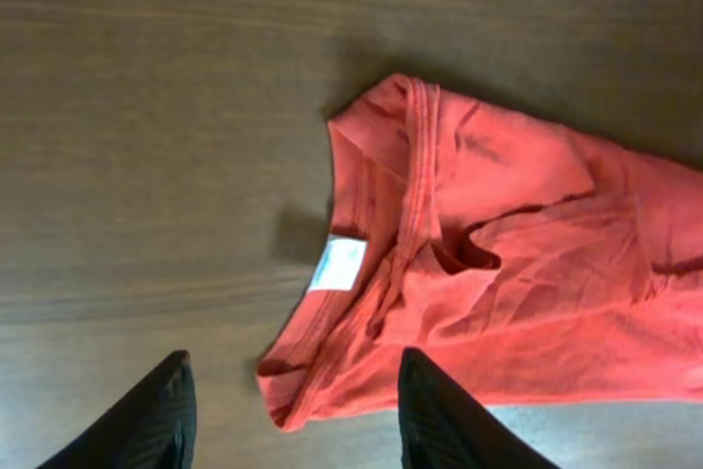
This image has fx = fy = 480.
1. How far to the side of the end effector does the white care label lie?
right: 2.6 centimeters
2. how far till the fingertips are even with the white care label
17.5 centimeters
